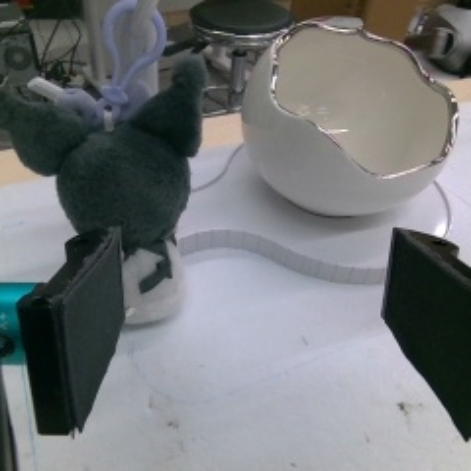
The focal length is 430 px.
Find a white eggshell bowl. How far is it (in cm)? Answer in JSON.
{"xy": [348, 122], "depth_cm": 31.8}
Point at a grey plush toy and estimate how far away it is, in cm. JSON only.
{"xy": [116, 181], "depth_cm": 18.3}
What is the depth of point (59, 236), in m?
0.280
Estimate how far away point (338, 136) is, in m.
0.317
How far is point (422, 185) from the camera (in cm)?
25.5
